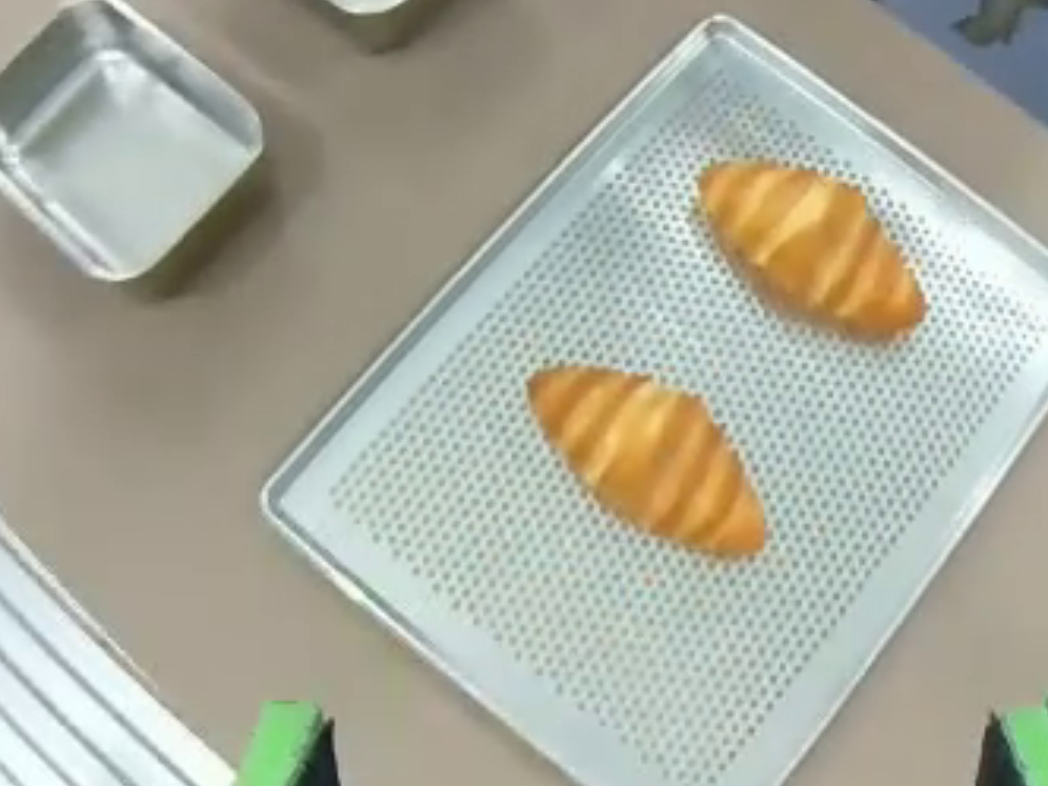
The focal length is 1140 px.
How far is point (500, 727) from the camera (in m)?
0.57
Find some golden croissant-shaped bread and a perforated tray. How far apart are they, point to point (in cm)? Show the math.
Golden croissant-shaped bread: at (645, 443), depth: about 57.0 cm
Perforated tray: at (673, 673), depth: about 58.5 cm
Offset across the image: about 12.2 cm
Depth offset = 58.5 - 57.0 = 1.5 cm
Total distance = sqrt(offset across the image^2 + depth offset^2) = sqrt(12.2^2 + 1.5^2) = 12.3 cm
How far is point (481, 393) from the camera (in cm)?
61.8
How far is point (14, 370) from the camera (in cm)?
59.8
